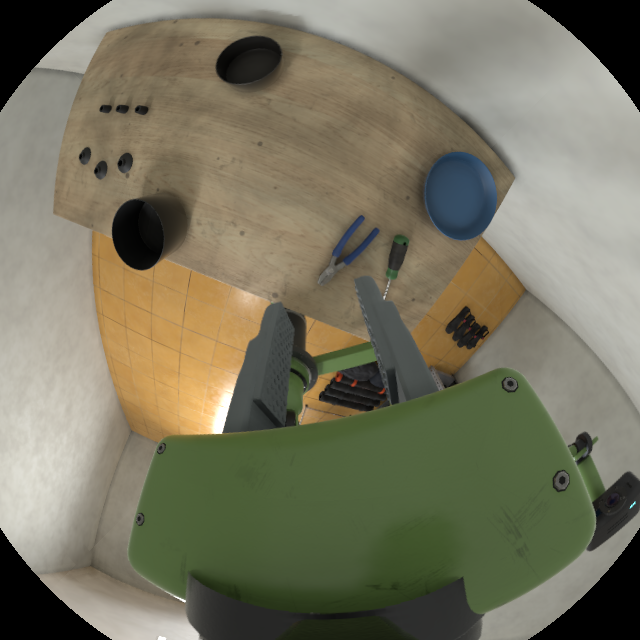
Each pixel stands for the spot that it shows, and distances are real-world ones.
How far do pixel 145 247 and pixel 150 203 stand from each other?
0.17 m

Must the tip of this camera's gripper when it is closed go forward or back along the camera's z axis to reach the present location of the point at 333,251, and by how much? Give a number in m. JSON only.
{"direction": "forward", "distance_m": 0.312}

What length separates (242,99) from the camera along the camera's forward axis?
27.6cm

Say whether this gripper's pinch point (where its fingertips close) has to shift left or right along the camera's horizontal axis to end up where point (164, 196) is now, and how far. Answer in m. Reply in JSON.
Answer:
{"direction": "left", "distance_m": 0.316}

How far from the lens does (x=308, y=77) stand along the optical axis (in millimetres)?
257

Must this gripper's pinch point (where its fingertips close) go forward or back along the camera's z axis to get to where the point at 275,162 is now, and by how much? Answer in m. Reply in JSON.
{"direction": "forward", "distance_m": 0.215}

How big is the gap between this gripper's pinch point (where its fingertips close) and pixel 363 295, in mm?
41

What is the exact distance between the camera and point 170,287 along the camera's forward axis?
4.475 feet

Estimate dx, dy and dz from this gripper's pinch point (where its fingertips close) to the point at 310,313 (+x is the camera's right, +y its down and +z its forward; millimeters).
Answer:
(-24, -1, 410)

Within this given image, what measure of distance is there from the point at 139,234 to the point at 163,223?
17.0 centimetres

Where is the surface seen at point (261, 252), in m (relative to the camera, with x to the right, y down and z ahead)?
(-0.124, -0.144, 0.464)

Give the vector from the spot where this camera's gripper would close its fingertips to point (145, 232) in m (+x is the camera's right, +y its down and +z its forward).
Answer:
(-0.414, -0.192, 0.262)

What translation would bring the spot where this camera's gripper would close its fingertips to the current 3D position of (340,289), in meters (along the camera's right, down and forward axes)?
(0.046, -0.055, 0.376)

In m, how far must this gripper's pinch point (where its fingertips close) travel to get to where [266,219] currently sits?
0.35

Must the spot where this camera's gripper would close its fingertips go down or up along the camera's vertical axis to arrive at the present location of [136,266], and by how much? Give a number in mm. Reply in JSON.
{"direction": "up", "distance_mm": 97}

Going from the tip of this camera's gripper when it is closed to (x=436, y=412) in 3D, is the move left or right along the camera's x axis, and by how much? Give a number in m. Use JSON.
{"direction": "right", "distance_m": 0.022}

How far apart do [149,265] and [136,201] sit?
14.4cm

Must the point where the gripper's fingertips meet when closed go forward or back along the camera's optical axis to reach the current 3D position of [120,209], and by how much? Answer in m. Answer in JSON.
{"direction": "forward", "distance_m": 0.147}

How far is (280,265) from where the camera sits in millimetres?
483

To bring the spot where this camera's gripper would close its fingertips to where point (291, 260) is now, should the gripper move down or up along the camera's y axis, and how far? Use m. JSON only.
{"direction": "up", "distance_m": 0.112}
